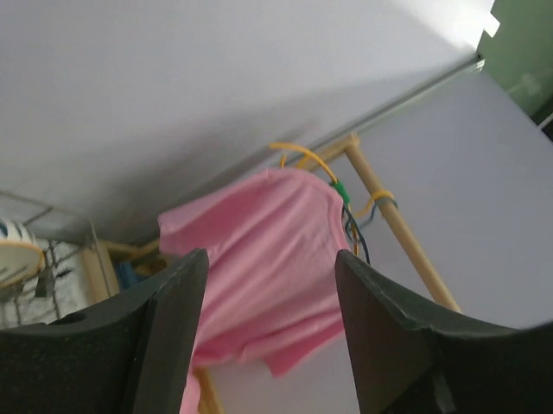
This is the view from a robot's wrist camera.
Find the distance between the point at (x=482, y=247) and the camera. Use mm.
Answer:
681mm
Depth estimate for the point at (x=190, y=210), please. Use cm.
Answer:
51.5cm
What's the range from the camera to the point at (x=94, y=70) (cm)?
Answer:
38.1cm
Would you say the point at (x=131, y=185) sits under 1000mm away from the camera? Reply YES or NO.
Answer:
YES
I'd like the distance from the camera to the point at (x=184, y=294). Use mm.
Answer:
115mm
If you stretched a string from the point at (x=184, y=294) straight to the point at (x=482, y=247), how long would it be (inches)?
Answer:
28.5in
